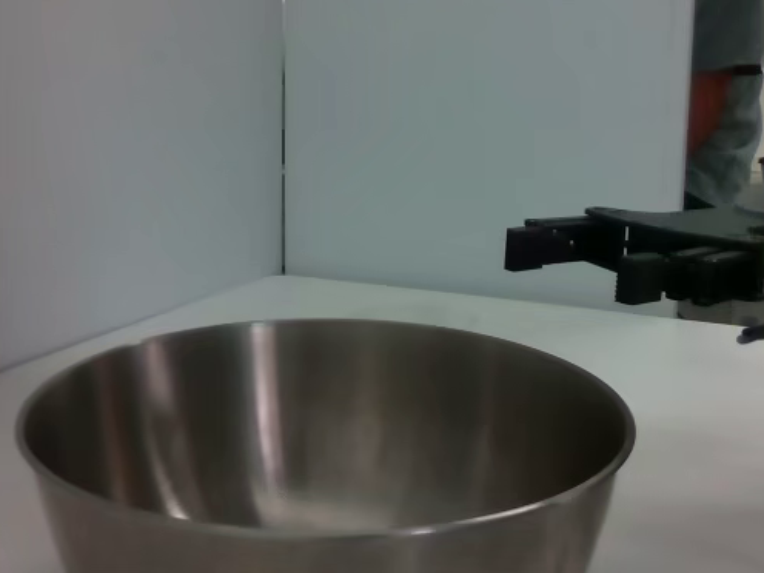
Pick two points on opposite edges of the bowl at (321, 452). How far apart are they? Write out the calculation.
Real size: about 20.4 cm
Edges: (19, 445), (633, 445)
Size in the image = 633 - 19 = 614 px
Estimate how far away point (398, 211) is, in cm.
95.7
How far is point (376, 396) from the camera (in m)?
0.44
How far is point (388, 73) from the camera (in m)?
0.95
